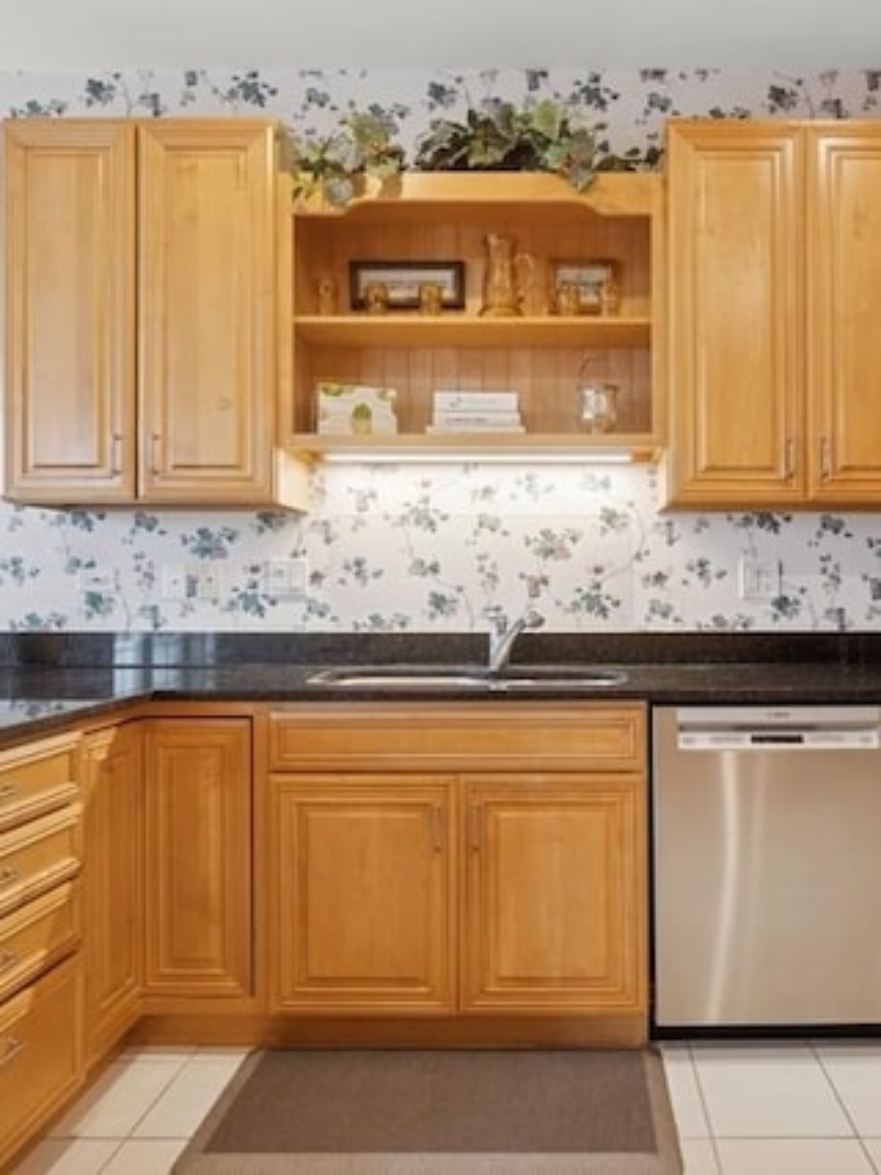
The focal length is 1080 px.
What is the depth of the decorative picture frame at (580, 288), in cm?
306.2
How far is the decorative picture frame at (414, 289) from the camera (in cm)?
309.2
